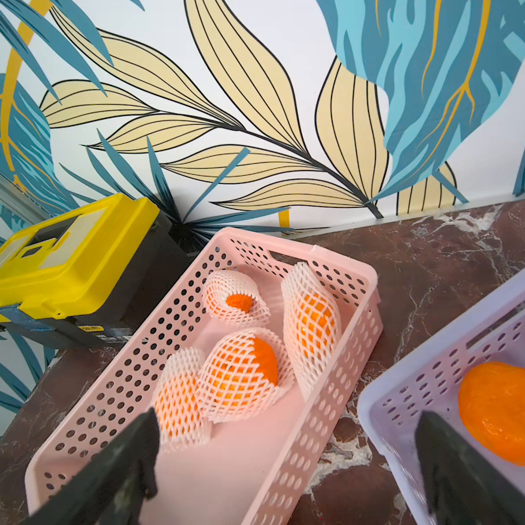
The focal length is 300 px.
**left/right distance from the fingertips to the pink basket at (237,480)
Answer in centimeters. Just the number. Count right as positive.**
-4.7

**left/right distance from the fingertips to the orange at (512,416)
Answer in centimeters. Just the number. Count right as positive.**
+15.4

**What vertical jog, in the tool frame, puts the fingertips in line with the pink basket at (237,480) in centimeters? Just the number. Use signs: + is down.**
+22.5

**How far in front of the tool tip does the pink basket at (237,480) sit along the gripper's axis, ignoring sideways offset in centimeters? Just the number.**
10.7

